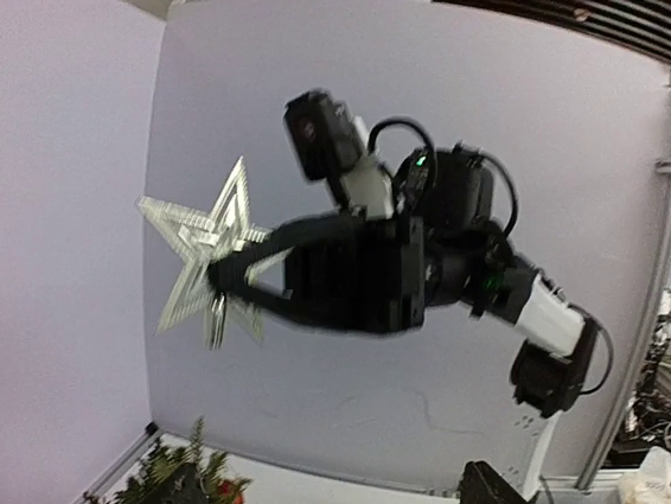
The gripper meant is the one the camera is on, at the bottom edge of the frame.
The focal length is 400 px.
Q: What's the left-right and up-down distance between where the gripper is pointing and the star at (205, 255) (centimeters)? Format: JSON Positive means right and down.
A: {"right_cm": -6.9, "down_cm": -1.1}
Q: I need the approach-axis distance from the fingertips to the star at (205, 255). In centimeters, please. Format: JSON
A: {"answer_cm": 12.8}
